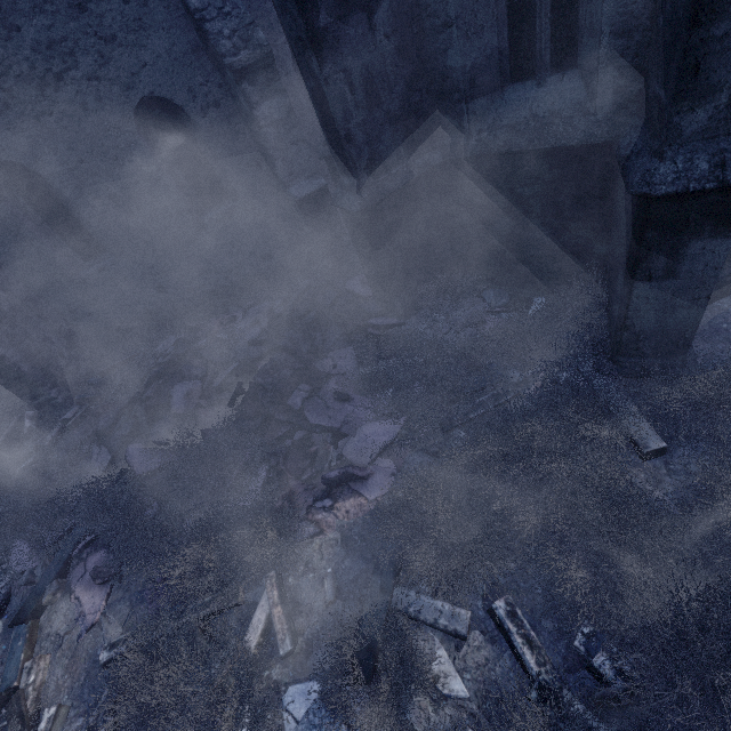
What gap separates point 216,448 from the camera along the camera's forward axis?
5.28 m

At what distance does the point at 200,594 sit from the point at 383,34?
20.1 ft

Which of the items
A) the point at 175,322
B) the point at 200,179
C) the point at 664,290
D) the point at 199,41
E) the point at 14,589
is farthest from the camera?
the point at 175,322

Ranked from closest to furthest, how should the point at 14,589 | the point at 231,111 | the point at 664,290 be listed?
1. the point at 664,290
2. the point at 14,589
3. the point at 231,111

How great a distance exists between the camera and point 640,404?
151 inches

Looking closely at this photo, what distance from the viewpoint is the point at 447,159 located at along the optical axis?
15.2ft

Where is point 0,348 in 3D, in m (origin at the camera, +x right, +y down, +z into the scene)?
(-6.88, -0.31, 6.89)

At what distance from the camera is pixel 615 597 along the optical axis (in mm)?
2826

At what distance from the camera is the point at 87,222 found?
7082mm

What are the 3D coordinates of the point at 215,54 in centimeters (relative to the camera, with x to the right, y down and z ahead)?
(-215, -446, 523)

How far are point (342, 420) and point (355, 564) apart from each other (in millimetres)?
1652

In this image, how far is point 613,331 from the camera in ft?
12.9

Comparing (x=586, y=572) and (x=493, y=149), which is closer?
(x=586, y=572)

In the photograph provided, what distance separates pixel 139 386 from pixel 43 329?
276 centimetres

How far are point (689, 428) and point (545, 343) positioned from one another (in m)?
1.64

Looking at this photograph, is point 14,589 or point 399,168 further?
point 14,589

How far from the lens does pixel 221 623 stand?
3.71 m

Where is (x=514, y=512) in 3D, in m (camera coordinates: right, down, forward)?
(1.34, 1.32, 3.29)

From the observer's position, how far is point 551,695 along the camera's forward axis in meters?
2.64

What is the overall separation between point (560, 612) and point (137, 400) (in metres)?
6.62

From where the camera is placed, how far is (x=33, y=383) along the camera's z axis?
23.9 feet

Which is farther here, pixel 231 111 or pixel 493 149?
pixel 231 111

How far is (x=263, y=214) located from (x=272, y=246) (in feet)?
2.25
